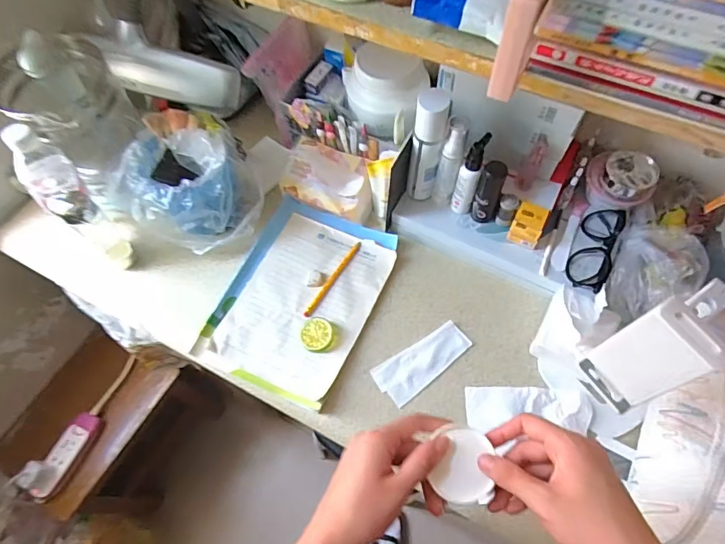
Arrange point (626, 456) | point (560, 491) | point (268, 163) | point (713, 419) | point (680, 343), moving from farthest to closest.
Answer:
point (268, 163), point (626, 456), point (713, 419), point (680, 343), point (560, 491)

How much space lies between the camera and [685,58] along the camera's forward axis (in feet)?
1.136

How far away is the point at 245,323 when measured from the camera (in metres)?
0.664

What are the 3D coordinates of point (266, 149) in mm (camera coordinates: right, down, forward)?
(-163, -207, 791)

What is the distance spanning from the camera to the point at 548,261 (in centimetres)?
65.9

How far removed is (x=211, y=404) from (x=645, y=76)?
1.221 m

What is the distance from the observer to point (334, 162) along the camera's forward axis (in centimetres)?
70.7

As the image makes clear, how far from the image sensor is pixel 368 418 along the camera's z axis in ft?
2.036

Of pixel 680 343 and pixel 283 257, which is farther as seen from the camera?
pixel 283 257

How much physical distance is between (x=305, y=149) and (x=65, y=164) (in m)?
0.325

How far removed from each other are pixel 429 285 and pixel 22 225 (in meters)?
0.634

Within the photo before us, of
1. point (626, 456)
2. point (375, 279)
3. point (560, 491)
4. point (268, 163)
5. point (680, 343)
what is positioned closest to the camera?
point (560, 491)

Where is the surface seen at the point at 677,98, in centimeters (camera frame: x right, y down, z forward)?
(25.1, -13.8, 37.2)

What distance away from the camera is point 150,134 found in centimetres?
66.5

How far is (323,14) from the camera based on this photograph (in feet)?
1.558

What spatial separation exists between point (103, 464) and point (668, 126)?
108.5cm

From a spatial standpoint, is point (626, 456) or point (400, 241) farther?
point (400, 241)

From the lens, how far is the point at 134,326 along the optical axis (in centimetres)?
69.4

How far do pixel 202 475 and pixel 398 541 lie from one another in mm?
545

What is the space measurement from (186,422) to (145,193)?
79.9 cm

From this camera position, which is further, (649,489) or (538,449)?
(649,489)

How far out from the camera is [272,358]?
64.3cm

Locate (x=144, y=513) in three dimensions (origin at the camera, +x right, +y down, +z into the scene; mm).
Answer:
(-545, 604, 1165)
